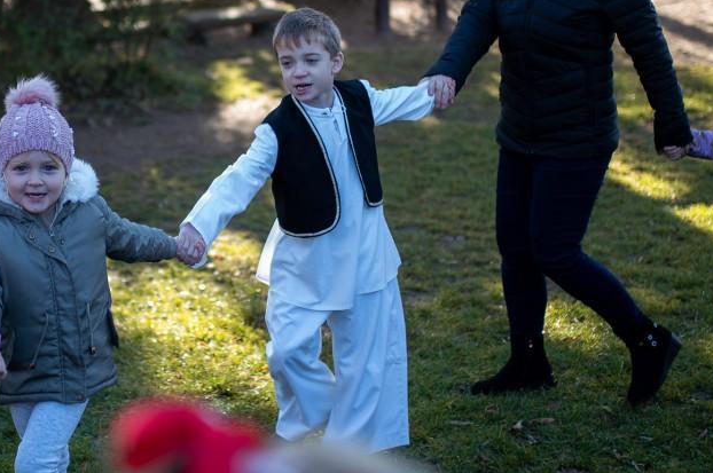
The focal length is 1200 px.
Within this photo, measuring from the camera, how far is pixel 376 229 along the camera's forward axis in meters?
4.45

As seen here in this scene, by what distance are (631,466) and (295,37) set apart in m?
2.09

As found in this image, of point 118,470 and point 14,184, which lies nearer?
point 118,470

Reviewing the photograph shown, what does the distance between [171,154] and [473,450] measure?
5991 mm

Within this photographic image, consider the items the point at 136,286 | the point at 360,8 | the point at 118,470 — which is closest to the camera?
the point at 118,470

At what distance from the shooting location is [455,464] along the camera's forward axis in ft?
15.7

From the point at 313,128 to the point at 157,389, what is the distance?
183cm

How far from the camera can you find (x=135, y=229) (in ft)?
12.9

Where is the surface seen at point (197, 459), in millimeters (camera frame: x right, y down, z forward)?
(-169, 237, 1271)

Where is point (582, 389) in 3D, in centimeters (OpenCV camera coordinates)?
(98, 67, 540)

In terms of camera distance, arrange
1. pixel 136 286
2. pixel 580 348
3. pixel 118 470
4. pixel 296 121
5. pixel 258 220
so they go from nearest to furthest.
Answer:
pixel 118 470, pixel 296 121, pixel 580 348, pixel 136 286, pixel 258 220

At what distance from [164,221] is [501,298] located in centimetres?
273

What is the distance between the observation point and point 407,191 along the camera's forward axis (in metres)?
8.80

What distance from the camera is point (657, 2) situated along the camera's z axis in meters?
16.9

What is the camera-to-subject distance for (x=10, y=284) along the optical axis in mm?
3658

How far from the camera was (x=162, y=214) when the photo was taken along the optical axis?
8.46m

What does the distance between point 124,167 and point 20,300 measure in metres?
6.26

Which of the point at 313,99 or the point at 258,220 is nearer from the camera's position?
the point at 313,99

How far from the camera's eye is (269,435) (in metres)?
5.08

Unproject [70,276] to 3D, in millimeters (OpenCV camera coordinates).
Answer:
(-903, 127, 3720)

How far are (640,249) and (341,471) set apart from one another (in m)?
6.26

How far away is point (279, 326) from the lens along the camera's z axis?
14.5 feet

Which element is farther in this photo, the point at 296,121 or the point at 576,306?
the point at 576,306
